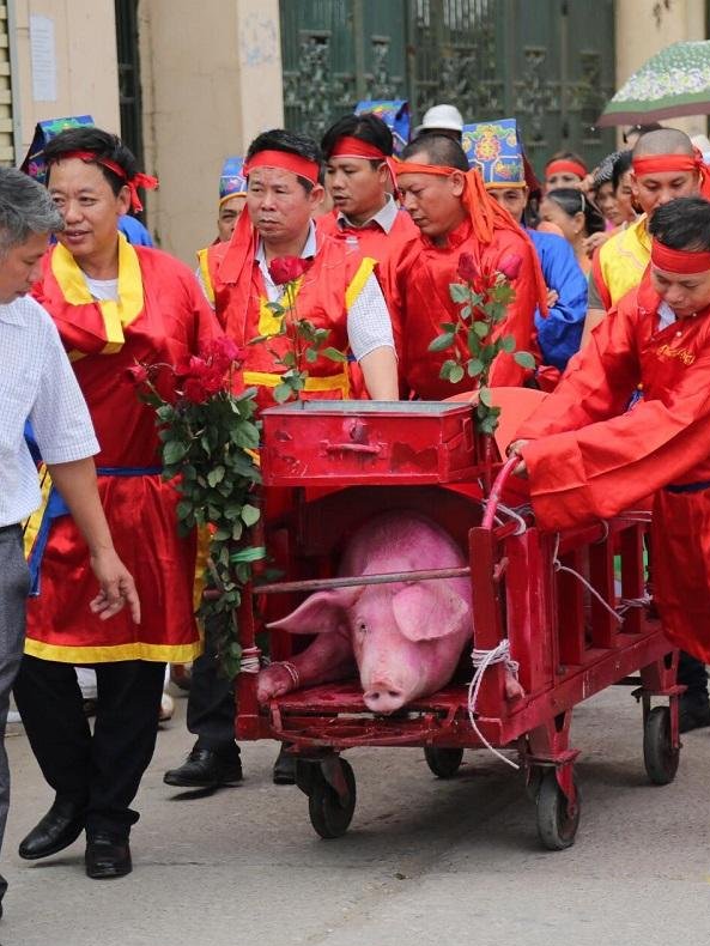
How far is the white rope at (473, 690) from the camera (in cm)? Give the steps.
Edges: (504, 638), (506, 765)
Actual span ≈ 33.5 cm
Span in the image = sqrt((506 - 504)^2 + (765 - 638)^2) = 127 px
Focal length ≈ 2080 px
Depth = focal length * actual span / span in the image = 2080 * 33.5 / 127 = 548.7 cm
